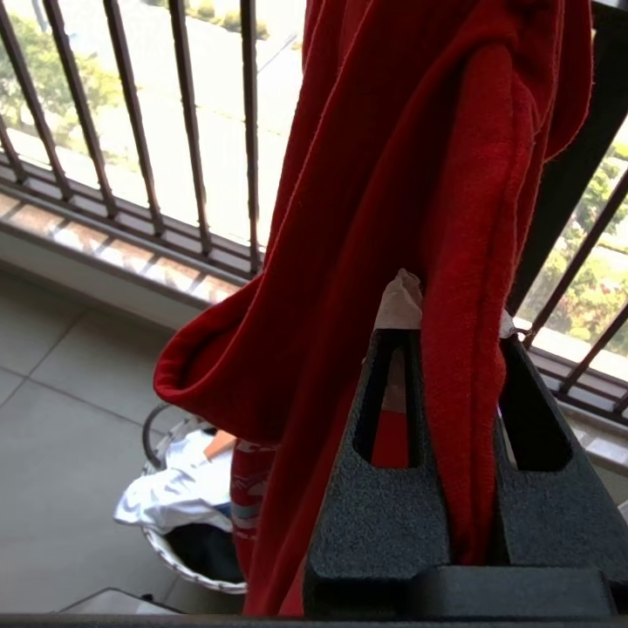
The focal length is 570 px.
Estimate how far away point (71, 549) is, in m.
1.209
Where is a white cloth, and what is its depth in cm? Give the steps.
Pixel: (170, 500)
Opposite edges: (172, 443), (172, 529)
Apparent span = 529 - 443 = 86 px
Real span ≈ 15.5 cm
Distance from the camera = focal length × real span / apparent span = 570 × 15.5 / 86 = 102.7 cm
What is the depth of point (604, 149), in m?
0.859
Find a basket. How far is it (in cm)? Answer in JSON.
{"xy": [155, 452], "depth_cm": 104.7}
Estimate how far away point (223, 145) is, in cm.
117.3
